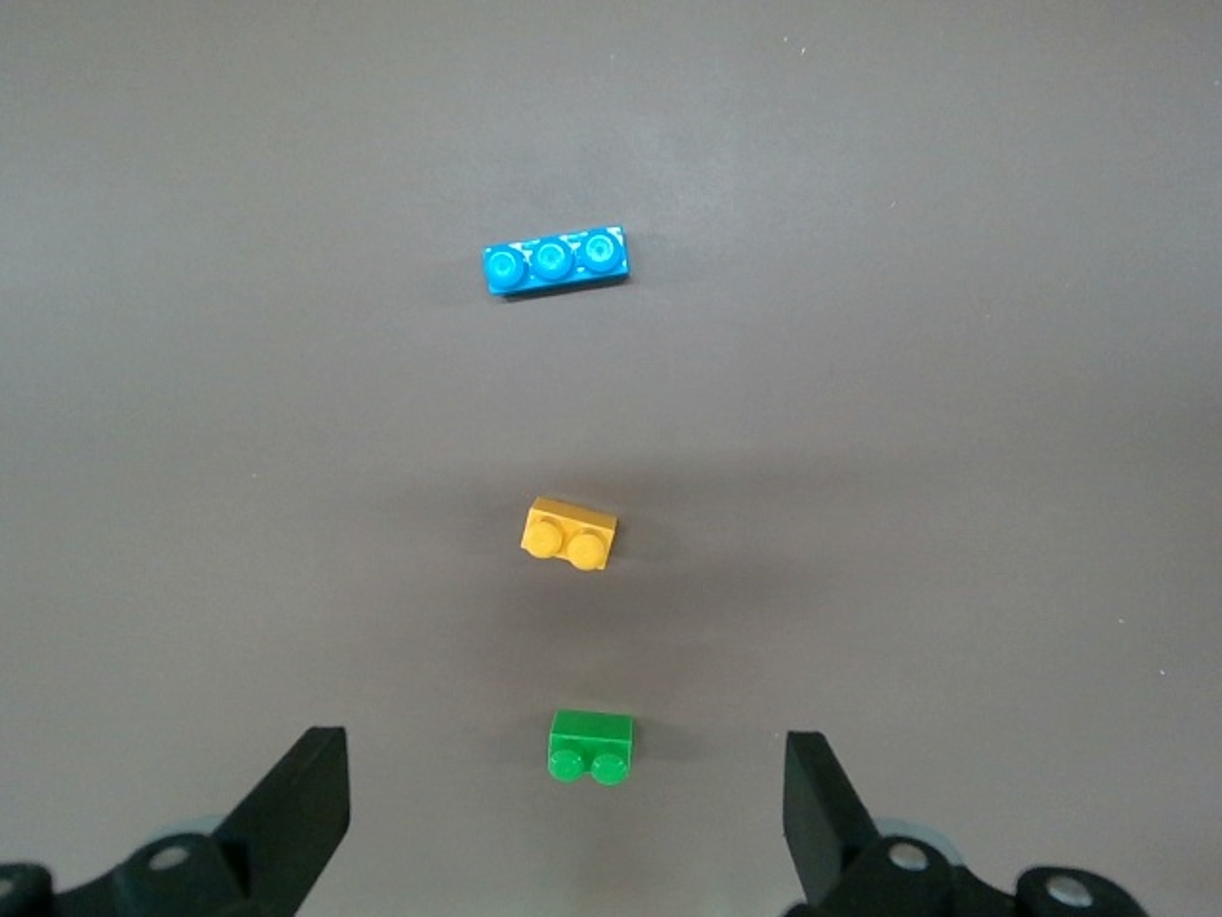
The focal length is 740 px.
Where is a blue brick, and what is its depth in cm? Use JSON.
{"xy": [592, 256], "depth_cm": 47.4}
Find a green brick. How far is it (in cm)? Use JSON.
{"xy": [587, 744], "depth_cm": 56.0}
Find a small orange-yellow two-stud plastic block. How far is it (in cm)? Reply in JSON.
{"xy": [569, 533], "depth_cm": 52.1}
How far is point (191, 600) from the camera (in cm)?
58.5
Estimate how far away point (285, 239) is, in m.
0.527
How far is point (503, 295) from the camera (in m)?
0.528
